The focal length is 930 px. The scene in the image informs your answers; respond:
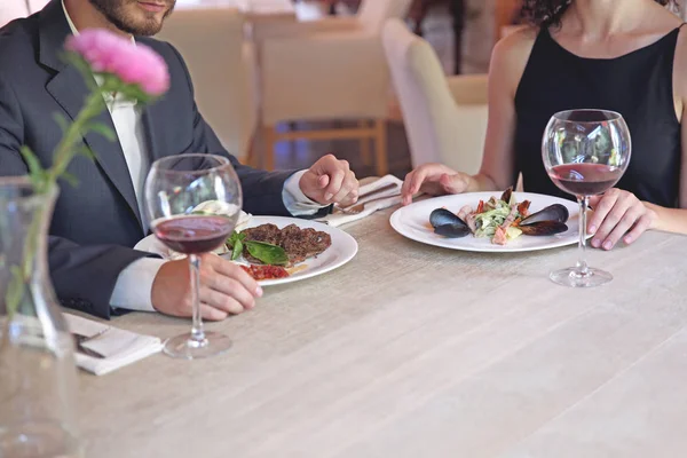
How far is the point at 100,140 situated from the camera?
5.54 ft

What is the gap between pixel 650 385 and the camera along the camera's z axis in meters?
1.04

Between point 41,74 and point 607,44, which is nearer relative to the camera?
point 41,74

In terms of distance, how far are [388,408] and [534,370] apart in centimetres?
20

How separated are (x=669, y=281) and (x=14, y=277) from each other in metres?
0.95

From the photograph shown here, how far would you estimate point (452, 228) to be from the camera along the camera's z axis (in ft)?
5.09

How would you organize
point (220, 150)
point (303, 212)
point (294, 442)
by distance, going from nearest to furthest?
point (294, 442), point (303, 212), point (220, 150)

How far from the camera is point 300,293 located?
4.39 feet

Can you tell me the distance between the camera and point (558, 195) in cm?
217

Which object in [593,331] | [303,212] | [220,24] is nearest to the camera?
[593,331]

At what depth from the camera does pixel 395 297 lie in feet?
4.31

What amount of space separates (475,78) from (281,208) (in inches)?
99.6

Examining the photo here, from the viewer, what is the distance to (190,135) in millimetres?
2010

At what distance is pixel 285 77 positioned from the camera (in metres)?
5.23

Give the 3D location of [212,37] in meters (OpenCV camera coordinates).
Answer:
(-0.63, -0.92, 4.46)

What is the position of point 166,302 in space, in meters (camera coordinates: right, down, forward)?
(-0.24, 0.10, 1.26)

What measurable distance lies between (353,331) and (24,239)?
0.52m

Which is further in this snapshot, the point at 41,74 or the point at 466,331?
the point at 41,74

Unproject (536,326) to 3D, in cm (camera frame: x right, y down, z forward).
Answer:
(25, 13, 120)

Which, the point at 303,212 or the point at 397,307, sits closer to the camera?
the point at 397,307

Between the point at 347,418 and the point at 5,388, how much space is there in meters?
0.34

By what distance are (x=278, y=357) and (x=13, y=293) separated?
40 centimetres

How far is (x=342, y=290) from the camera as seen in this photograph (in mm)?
1348
